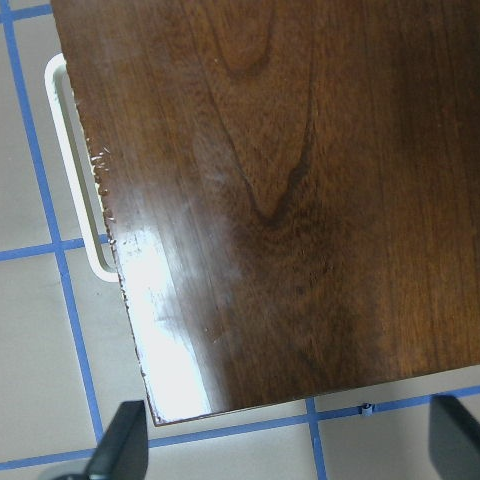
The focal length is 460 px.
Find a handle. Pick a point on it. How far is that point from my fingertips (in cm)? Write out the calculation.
Where the fingertips would meet: pixel (284, 408), depth ≈ 16.0 cm
Handle: pixel (75, 170), depth ≈ 33.8 cm
Forward = object depth − fingertip depth = 33.8 − 16.0 = 17.8 cm
Right of the fingertips ≈ -13.9 cm
Down from the fingertips ≈ -10.9 cm
Total distance = √(forward² + right² + down²) = √(17.8² + (-13.9)² + (-10.9)²) = 25.1 cm
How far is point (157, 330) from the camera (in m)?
0.292
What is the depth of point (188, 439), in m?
0.529
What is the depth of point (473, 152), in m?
0.280
